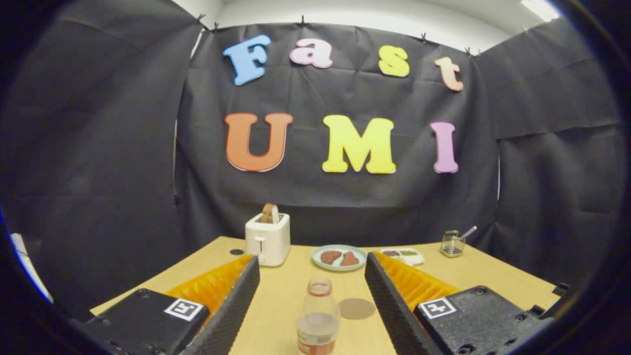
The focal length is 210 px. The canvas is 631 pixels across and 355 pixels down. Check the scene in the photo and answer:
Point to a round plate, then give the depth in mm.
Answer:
(339,257), 734 mm

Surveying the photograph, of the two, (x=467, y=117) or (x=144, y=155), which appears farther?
(x=467, y=117)

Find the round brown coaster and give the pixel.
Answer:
[356, 309]

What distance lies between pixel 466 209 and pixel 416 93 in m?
0.778

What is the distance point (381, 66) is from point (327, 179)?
0.766 metres

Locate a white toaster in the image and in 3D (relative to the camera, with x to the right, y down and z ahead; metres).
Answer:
[268,239], at (-0.145, 0.223, 0.627)

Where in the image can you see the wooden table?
[476,273]

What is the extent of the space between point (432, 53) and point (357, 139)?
2.955ft

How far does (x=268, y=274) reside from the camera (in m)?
0.585

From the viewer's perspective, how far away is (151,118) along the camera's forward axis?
0.696 metres

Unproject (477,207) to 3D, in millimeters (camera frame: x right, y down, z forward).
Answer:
(915, 207, 928)

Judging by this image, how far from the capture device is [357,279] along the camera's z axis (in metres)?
0.581

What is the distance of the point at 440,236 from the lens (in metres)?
0.952

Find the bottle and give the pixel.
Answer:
(318, 319)

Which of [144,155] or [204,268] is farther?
[144,155]

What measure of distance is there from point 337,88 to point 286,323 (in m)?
1.066

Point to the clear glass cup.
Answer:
[452,244]

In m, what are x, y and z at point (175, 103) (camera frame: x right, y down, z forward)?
(-0.693, -0.418, 0.821)

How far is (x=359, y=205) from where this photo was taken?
938mm

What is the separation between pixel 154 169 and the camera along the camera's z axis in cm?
73.4

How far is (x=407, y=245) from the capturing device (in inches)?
37.56

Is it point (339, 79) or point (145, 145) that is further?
point (339, 79)

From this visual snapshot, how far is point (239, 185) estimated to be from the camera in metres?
0.913
